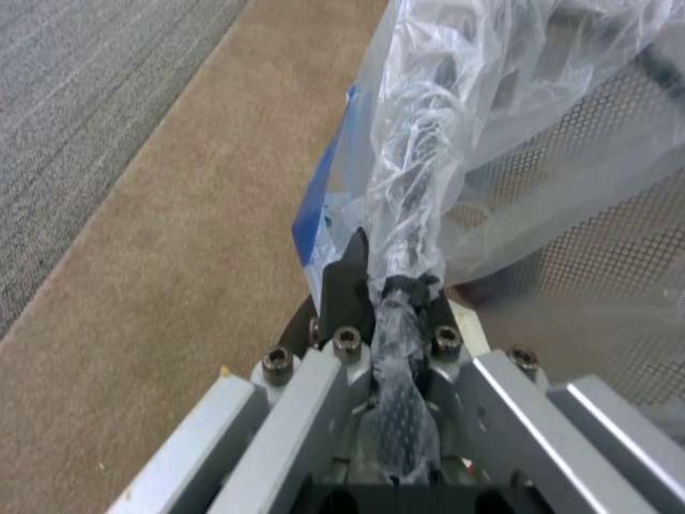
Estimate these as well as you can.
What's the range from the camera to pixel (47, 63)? The depth is 58.4 cm.
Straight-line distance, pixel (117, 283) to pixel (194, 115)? approx 27.1 cm
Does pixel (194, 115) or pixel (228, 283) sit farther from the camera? Pixel (194, 115).
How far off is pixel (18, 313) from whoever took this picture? It's roughly 38.2 cm from the lens.
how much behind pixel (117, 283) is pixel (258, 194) by 11.6 cm
